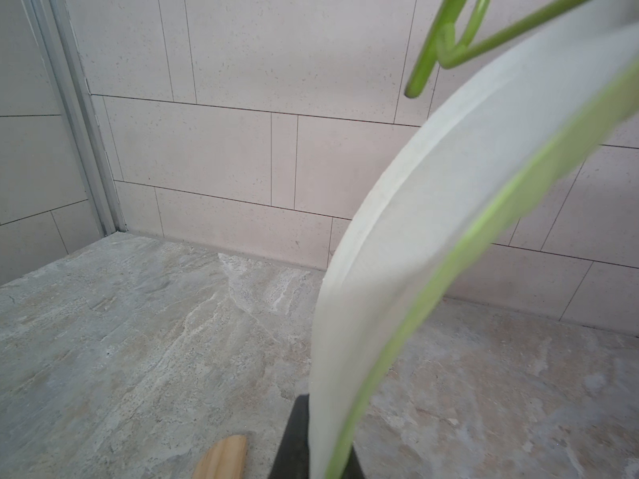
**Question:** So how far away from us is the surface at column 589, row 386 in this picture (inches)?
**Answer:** 9.9in

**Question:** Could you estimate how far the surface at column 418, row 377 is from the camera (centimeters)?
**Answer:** 24.6cm

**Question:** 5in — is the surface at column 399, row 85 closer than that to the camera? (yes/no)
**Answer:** no

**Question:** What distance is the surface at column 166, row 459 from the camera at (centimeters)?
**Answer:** 17.6cm

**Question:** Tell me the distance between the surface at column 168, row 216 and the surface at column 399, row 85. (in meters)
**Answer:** 0.405m

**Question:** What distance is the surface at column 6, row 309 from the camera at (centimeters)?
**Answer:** 28.3cm

